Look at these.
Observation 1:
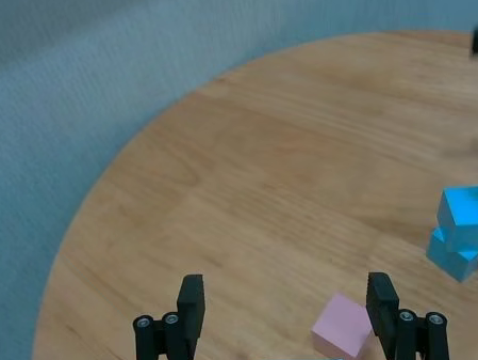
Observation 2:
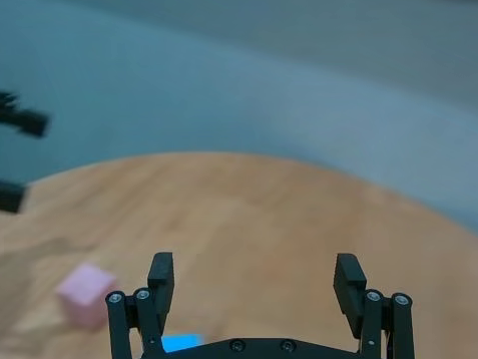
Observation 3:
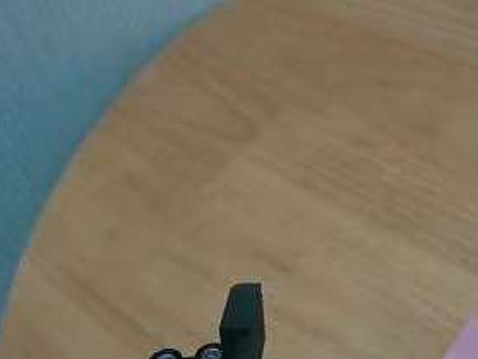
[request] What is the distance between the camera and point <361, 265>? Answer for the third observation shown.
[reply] 0.325 meters
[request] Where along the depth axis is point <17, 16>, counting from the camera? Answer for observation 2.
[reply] 0.834 meters
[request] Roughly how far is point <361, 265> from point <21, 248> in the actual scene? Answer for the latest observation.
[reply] 0.291 meters
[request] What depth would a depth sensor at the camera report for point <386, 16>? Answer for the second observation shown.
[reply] 0.388 meters
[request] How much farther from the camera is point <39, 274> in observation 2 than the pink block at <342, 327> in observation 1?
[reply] 0.078 meters
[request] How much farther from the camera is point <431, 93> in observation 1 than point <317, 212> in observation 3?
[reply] 0.066 meters
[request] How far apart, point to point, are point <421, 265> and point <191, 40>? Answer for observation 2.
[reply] 0.412 meters
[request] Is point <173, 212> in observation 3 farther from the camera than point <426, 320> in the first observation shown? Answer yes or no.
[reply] yes
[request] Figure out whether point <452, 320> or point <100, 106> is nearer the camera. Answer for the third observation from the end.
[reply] point <452, 320>
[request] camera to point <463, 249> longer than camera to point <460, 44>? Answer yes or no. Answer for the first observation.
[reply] no
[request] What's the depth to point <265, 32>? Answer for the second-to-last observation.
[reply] 0.480 meters
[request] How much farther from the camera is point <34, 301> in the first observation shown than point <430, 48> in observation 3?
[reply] 0.115 meters
